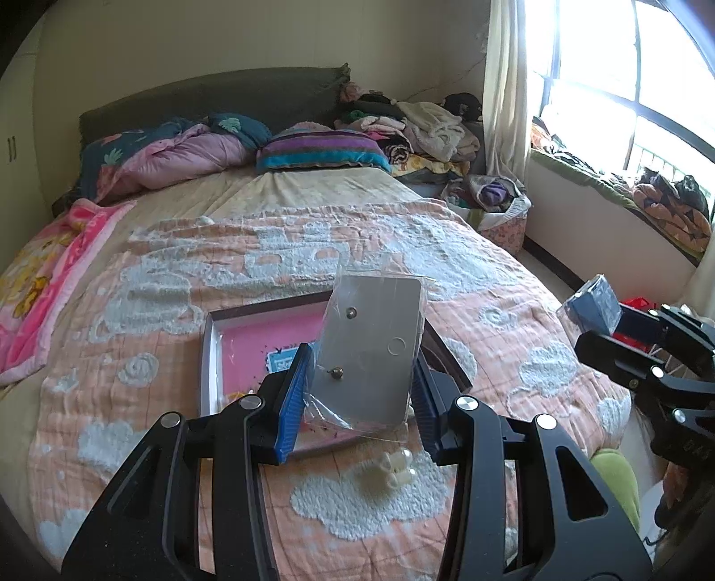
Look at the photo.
Of the spot at pixel column 261, row 57 and the open storage box at column 210, row 358, the shallower in depth is the open storage box at column 210, row 358.
The z-distance from the camera to the spot at pixel column 247, row 136 is 109.9 cm.
Relative to the camera, the grey card at column 371, row 344 sits at a depth of 11.0 cm.
Along the camera's viewing axis, the spot at pixel column 404, row 384 is 10.3 cm out.
